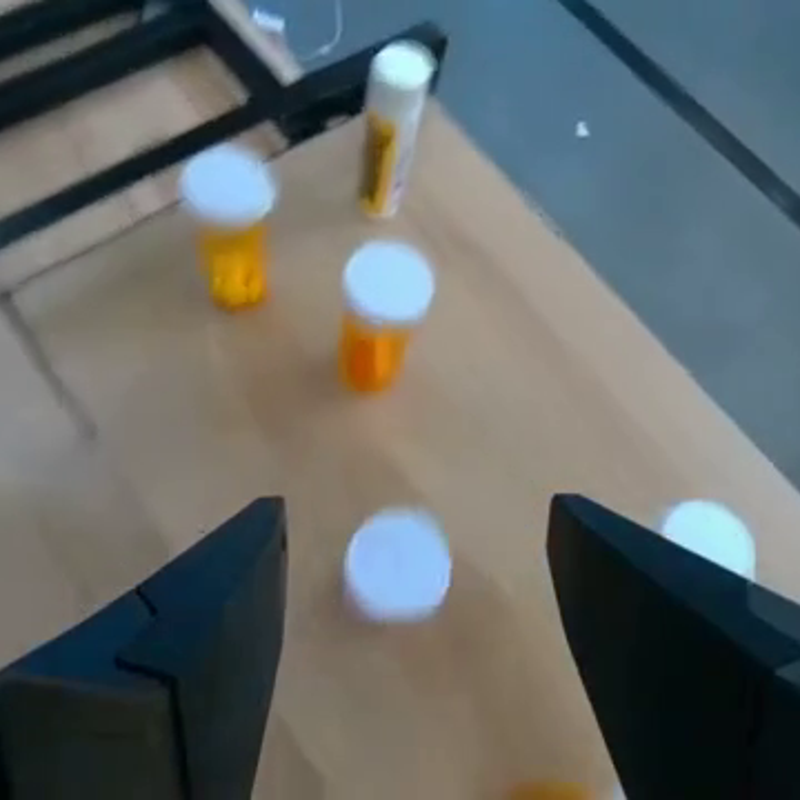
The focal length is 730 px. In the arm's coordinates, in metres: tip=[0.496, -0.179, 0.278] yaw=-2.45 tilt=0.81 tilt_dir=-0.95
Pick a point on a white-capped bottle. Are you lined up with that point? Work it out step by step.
White-capped bottle: at (398, 563)
Going straight down, the gripper lands at: (384, 605)
Offset right in the image ≈ 0.004 m
Offset up in the image ≈ 0.010 m
Image right, in the arm's axes = (cos(yaw), sin(yaw)) = (cos(-2.45), sin(-2.45)) = (-0.770, -0.638)
Image up, in the arm's axes = (-sin(yaw), cos(yaw)) = (0.638, -0.770)
Move = offset right × image right + offset up × image up = 0.004 × (-0.770, -0.638) + 0.010 × (0.638, -0.770) = (0.003, -0.010) m
Goal = tip + move = (0.496, -0.179) + (0.003, -0.010) = (0.499, -0.189) m
Length of the move = √(0.003² + (-0.010)²) = 0.010 m
Lined up (within 0.02 m)? 0.010 < 0.02, so yes
